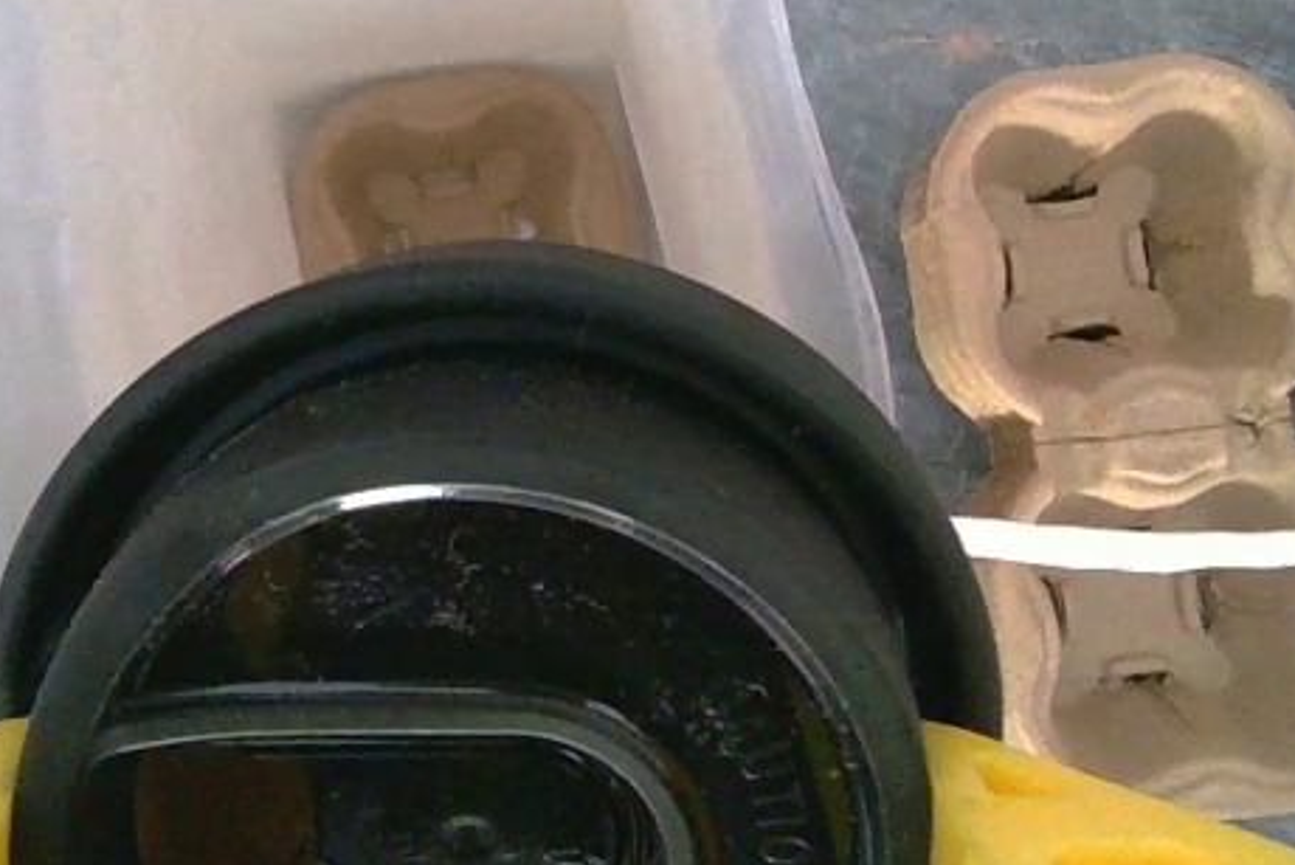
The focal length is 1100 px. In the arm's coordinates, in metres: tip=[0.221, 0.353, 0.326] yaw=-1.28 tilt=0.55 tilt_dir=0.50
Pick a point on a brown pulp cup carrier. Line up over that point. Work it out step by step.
Brown pulp cup carrier: pixel (1110, 223)
Spot straight below the gripper: (491, 785)
Gap right in the image ≈ 0.165 m
Gap up in the image ≈ 0.102 m
Image right, in the arm's axes = (cos(yaw), sin(yaw)) = (cos(-1.28), sin(-1.28)) = (0.287, -0.958)
Image up, in the arm's axes = (-sin(yaw), cos(yaw)) = (0.958, 0.287)
Move = gap right × image right + gap up × image up = 0.165 × (0.287, -0.958) + 0.102 × (0.958, 0.287) = (0.145, -0.129) m
Target = tip + move = (0.221, 0.353) + (0.145, -0.129) = (0.366, 0.224) m
Distance to move = √(0.145² + (-0.129)²) = 0.194 m
Lined up before moving (within 0.02 m)? 0.194 ≥ 0.02, so no
